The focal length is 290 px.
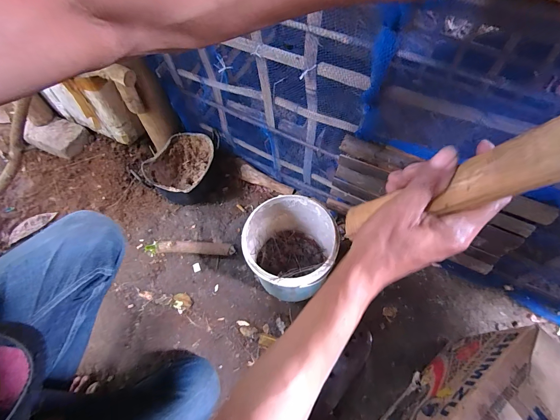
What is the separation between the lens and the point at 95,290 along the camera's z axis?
1.477ft

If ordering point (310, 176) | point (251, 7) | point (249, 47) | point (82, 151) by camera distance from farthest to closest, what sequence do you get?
point (82, 151) → point (310, 176) → point (249, 47) → point (251, 7)

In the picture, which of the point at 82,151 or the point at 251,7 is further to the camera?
the point at 82,151

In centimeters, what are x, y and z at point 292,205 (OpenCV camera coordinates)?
(2.8, -1.0, 62.9)

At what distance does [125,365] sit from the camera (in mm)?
619

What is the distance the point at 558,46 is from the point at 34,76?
453 mm

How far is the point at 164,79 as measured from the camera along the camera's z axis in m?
0.691

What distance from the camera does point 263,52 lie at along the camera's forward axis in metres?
0.493

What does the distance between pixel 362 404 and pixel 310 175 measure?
51.1cm

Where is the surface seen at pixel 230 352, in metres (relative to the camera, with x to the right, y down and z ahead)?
(-0.109, 0.310, 0.627)

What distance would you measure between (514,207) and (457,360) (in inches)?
10.81

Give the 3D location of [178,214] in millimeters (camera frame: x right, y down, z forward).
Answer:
(-281, 12, 794)

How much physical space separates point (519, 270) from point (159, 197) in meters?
0.902

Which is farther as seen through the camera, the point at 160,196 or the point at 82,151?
the point at 82,151

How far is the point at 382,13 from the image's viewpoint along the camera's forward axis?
0.356m

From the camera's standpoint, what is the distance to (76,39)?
0.614ft

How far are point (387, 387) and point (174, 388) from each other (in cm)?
41.8

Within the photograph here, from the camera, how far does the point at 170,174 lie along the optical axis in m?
0.806

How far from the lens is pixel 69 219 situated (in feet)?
1.463

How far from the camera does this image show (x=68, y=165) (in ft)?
2.956

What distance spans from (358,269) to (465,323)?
570mm

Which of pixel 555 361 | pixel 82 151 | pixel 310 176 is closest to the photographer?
pixel 555 361

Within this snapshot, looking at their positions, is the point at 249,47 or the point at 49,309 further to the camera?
the point at 249,47
